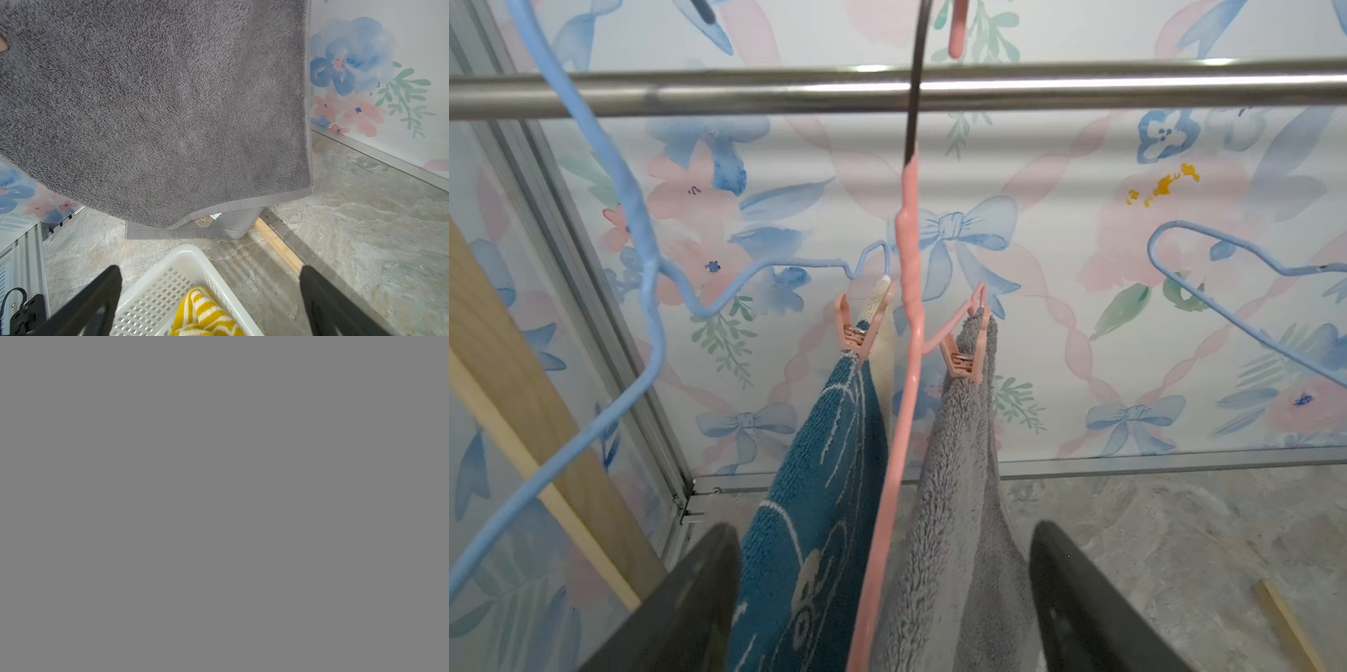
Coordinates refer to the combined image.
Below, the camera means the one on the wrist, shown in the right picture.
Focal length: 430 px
[request] Distance, please: fingertips to the white line drawing seen at (808,575). Round it.
[reply] The distance from the fingertips to the white line drawing seen at (808,575) is 16 cm.
